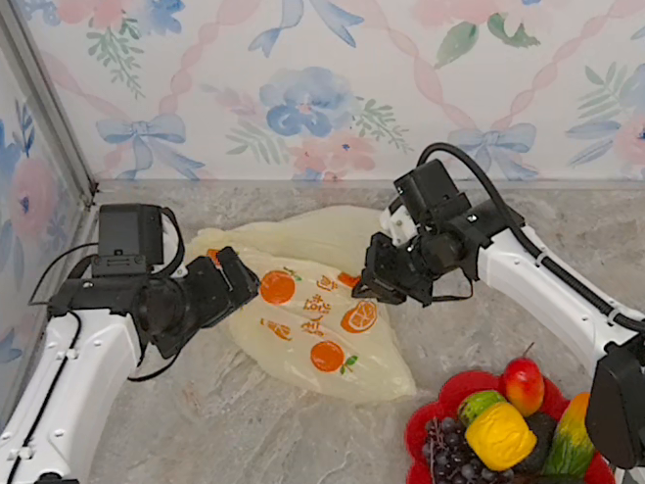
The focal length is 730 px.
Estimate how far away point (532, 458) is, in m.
0.871
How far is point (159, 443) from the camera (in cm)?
94.9
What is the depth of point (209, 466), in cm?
92.8
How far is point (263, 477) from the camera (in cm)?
91.7
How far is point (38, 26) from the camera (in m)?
1.047
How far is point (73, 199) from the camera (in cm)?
127.0
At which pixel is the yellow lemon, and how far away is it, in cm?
(501, 438), 83.3 cm
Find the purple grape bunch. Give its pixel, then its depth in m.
(455, 467), 0.883 m
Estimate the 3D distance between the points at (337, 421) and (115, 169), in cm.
62.5
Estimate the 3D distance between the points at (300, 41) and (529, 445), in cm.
65.5
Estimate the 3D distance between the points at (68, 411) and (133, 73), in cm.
74.7
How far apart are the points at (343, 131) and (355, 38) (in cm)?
17.0
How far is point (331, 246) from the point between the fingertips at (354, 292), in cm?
9.6
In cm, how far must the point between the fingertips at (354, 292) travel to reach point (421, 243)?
16.2
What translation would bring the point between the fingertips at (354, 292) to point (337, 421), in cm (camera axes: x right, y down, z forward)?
-2.2, 16.9, -3.2
